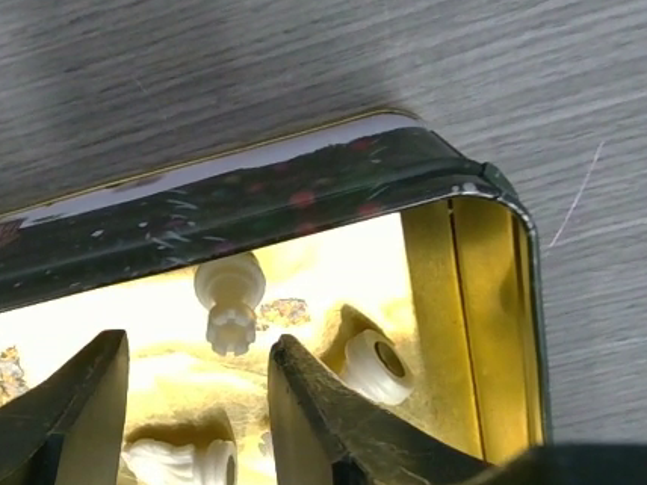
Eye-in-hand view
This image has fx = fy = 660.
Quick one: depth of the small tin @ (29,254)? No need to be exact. 5in
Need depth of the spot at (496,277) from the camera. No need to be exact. 6in
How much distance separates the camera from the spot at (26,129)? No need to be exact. 6in
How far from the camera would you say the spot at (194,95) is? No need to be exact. 6in
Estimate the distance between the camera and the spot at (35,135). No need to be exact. 6in
